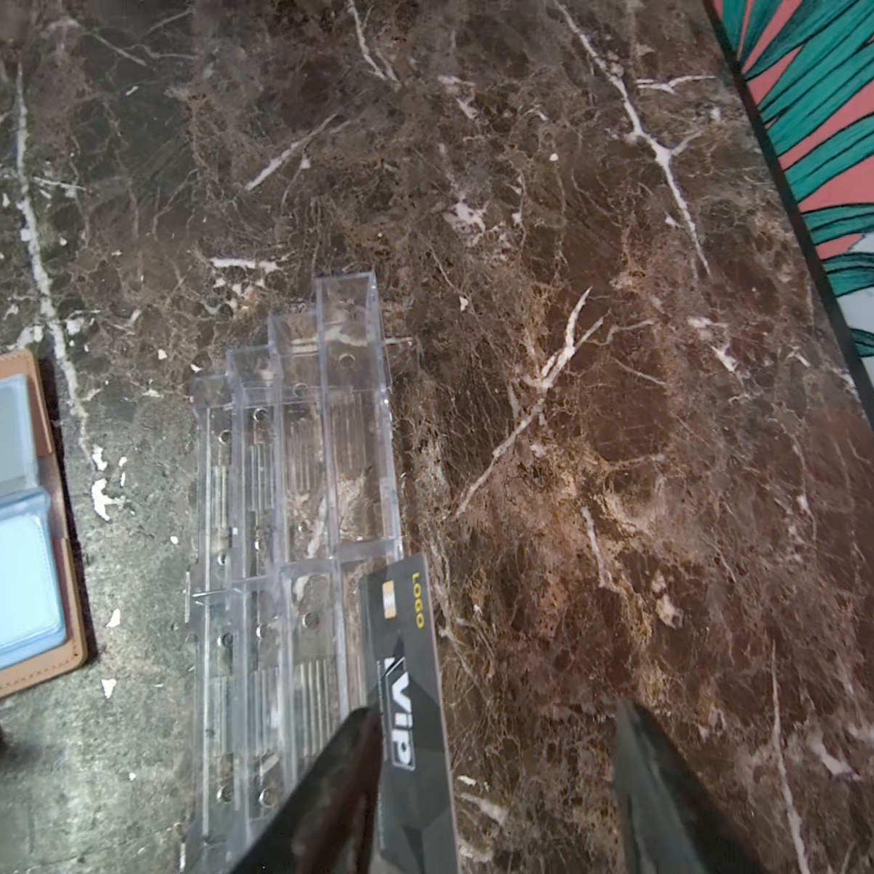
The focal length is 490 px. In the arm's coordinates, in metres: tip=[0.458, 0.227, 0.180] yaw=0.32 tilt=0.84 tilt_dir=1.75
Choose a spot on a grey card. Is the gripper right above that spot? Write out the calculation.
Grey card: at (415, 835)
Spot straight below the gripper: (445, 680)
Gap right in the image ≈ -0.014 m
Gap up in the image ≈ -0.034 m
Image right, in the arm's axes = (cos(yaw), sin(yaw)) = (cos(0.32), sin(0.32)) = (0.949, 0.315)
Image up, in the arm's axes = (-sin(yaw), cos(yaw)) = (-0.315, 0.949)
Move = gap right · image right + gap up · image up = -0.014 · (0.949, 0.315) + (-0.034) · (-0.315, 0.949) = (-0.003, -0.037) m
New position = tip + move = (0.458, 0.227) + (-0.003, -0.037) = (0.455, 0.190) m
Length of the move = √((-0.003)² + (-0.037)²) = 0.037 m
Lined up (within 0.02 m)? 0.037 ≥ 0.02, so no
